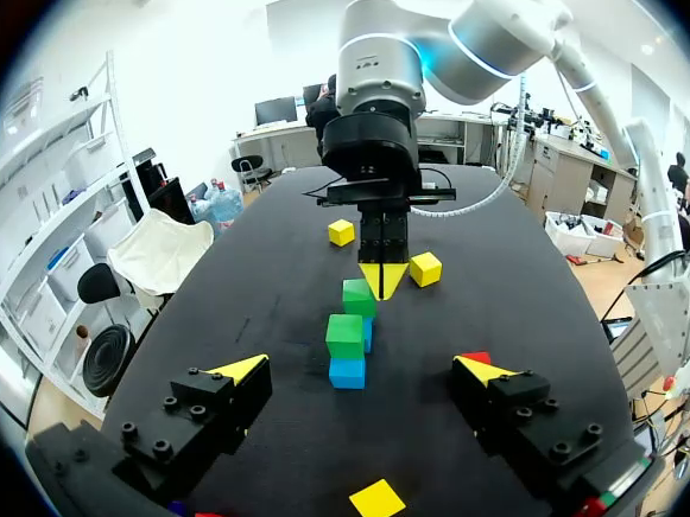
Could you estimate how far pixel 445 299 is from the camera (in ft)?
0.975

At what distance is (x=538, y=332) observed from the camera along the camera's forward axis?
22.9 centimetres

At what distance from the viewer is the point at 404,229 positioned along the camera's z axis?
0.225 m

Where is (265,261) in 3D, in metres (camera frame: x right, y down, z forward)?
(-0.135, 0.004, 0.409)

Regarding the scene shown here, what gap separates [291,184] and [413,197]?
0.540 meters

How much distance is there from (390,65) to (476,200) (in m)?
0.406

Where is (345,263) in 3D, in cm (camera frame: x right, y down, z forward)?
(0.0, 0.8, 37.8)

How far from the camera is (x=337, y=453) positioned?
0.560ft

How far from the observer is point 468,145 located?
2.431 metres

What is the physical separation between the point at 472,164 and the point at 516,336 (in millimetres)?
2882

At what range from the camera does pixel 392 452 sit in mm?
166

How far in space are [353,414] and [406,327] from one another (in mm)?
117

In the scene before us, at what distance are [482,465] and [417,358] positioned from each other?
5.31 inches

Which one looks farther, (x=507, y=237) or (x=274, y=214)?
(x=274, y=214)

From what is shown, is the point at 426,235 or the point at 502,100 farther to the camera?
the point at 502,100

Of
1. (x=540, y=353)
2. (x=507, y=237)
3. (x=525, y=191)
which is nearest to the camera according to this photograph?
(x=540, y=353)

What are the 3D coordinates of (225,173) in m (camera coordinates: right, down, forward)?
(-1.366, -0.968, 2.496)

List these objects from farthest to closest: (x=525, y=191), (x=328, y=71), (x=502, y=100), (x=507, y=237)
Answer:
1. (x=328, y=71)
2. (x=502, y=100)
3. (x=525, y=191)
4. (x=507, y=237)

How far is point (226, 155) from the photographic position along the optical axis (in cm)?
247.2

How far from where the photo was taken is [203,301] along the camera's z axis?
0.345m

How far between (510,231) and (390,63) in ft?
1.208

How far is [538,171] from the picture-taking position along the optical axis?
4.917 ft

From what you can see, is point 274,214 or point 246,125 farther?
point 246,125
